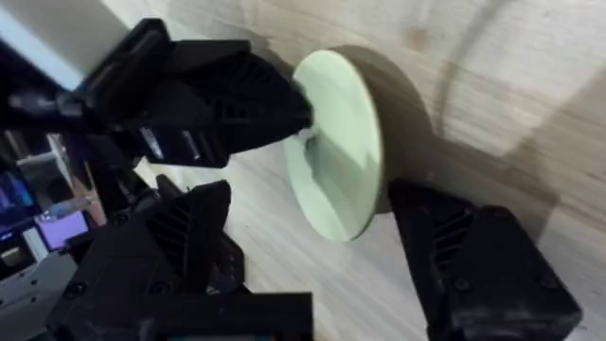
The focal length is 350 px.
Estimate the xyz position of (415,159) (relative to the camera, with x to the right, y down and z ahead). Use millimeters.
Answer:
(61, -3, 196)

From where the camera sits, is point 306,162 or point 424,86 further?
point 306,162

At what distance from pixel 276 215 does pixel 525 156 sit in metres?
0.224

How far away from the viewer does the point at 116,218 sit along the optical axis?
0.149 m

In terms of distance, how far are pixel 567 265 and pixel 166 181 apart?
48.2 cm

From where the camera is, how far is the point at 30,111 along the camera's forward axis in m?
0.223

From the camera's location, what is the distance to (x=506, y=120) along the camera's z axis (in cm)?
15.5

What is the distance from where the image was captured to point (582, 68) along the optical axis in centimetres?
12.9

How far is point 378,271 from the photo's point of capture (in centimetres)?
25.7

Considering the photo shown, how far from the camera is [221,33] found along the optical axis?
281mm

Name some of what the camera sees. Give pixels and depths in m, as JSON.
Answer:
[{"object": "cream plate", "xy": [338, 180], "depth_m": 0.208}]

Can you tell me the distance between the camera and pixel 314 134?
22.7cm

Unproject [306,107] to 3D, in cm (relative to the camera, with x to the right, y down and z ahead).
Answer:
(-0.1, -3.7, 22.1)

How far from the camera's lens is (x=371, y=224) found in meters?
0.243

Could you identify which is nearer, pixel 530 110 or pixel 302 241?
pixel 530 110

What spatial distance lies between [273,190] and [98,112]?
165 millimetres

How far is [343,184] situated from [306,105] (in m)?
0.057
